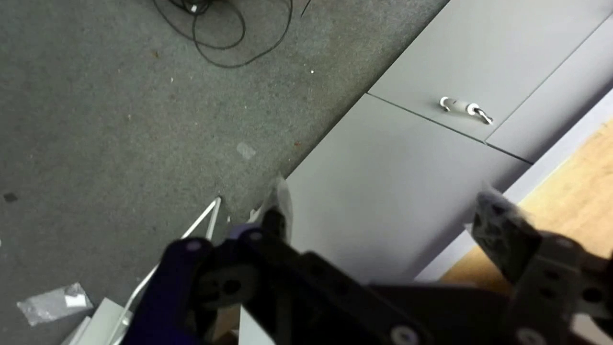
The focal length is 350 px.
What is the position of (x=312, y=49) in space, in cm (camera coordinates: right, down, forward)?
(1.0, -34.2, 98.1)

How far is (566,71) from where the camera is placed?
48.1cm

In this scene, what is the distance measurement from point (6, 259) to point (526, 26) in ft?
4.909

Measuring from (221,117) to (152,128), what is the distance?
0.199 m

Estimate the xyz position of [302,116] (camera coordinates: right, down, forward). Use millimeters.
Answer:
(-18, -164, 1042)

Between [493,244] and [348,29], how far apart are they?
3.069 ft

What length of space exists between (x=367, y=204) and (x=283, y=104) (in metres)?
0.475

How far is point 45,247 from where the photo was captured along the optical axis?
43.15 inches

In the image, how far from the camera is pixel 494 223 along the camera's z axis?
5.63 inches

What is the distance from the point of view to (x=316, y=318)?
0.273 ft

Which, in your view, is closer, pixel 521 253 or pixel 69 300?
pixel 521 253

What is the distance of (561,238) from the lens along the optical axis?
0.117 meters

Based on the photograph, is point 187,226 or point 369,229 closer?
point 369,229

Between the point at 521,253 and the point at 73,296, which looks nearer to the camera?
the point at 521,253

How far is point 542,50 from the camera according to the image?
542 mm

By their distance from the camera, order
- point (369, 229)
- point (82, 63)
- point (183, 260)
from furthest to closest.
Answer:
point (82, 63) → point (369, 229) → point (183, 260)

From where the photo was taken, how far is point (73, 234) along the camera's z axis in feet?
3.588

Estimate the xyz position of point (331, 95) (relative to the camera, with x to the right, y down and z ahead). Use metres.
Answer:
(0.065, -0.225, 1.031)

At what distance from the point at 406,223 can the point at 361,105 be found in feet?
1.639

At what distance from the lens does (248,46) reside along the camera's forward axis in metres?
0.959

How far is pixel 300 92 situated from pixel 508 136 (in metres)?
0.632

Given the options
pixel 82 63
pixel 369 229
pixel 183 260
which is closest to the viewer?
pixel 183 260

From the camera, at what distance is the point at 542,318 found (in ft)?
0.240
